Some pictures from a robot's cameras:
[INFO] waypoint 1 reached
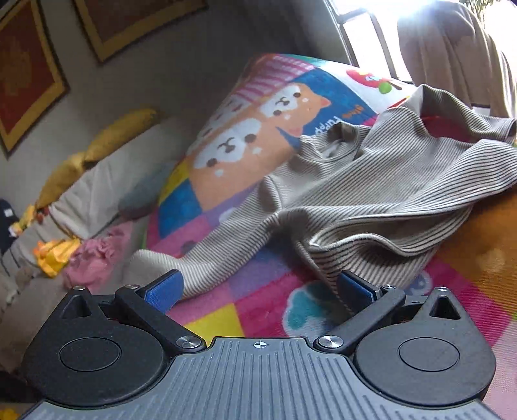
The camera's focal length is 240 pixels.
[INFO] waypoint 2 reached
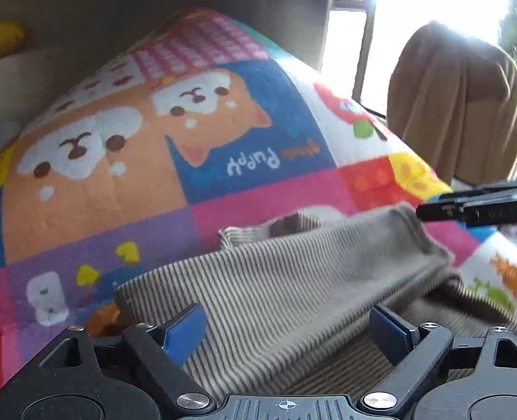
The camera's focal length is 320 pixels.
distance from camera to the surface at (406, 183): 0.41 m
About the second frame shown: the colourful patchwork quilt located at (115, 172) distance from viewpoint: 0.30 m
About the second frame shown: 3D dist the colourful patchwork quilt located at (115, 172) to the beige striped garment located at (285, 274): 0.20 m
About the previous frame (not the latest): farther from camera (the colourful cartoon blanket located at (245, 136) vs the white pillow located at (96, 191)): the white pillow
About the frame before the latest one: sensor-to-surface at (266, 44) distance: 0.95 m
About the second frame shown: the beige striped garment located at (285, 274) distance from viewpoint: 0.25 m
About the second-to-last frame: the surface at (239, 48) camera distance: 1.08 m
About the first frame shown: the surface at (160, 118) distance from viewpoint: 1.00 m
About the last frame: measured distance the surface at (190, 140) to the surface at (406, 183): 0.29 m
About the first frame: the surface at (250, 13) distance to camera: 0.86 m
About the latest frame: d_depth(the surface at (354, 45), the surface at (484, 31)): 1.18 m
